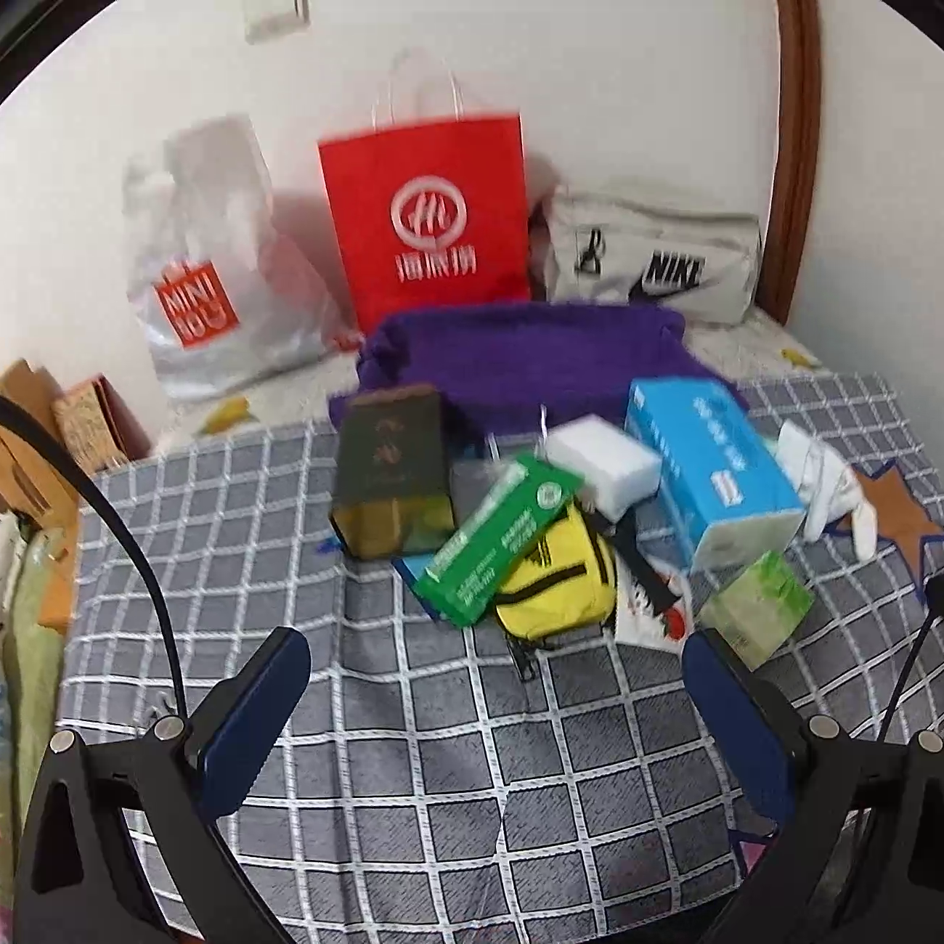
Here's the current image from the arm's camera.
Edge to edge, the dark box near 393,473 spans eight centimetres.
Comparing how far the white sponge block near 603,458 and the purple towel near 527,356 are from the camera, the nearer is the white sponge block.
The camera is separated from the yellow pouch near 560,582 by twenty-six centimetres.
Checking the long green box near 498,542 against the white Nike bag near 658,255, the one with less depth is the long green box.
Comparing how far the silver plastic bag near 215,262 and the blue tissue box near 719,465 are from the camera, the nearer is the blue tissue box.
